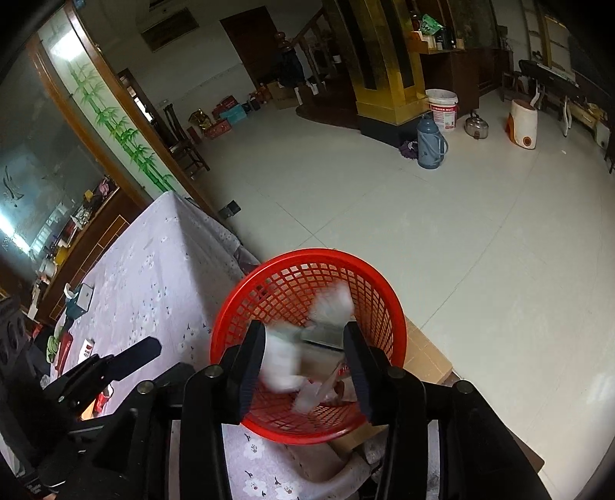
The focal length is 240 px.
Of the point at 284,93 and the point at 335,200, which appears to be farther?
the point at 284,93

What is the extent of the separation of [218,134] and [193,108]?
2.851ft

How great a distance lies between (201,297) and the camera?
34.7 cm

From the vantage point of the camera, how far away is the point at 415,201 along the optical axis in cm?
127.2

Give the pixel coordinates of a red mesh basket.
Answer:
(308, 254)

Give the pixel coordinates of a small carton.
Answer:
(88,348)

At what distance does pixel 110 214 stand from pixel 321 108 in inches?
96.59

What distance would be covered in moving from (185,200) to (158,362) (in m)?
0.593

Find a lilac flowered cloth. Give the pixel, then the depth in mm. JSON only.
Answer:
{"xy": [154, 269], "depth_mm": 441}

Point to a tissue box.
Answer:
(79, 296)

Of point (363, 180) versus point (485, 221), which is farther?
point (363, 180)

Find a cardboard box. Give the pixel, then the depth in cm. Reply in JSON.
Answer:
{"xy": [425, 354], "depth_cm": 32.1}

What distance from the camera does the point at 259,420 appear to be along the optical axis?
7.67 inches

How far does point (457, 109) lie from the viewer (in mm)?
1468

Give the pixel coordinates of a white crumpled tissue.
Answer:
(333, 304)

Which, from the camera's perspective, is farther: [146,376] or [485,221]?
[485,221]

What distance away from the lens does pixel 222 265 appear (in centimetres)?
60.8

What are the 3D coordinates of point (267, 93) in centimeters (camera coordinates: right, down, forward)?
(-66.5, -323.1, 354.0)

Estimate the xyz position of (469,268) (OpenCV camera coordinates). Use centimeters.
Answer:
(80.7, 1.6, 94.0)

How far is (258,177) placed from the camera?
6.651ft

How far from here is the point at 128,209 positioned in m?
0.961

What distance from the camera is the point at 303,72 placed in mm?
2246

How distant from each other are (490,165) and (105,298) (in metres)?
2.226
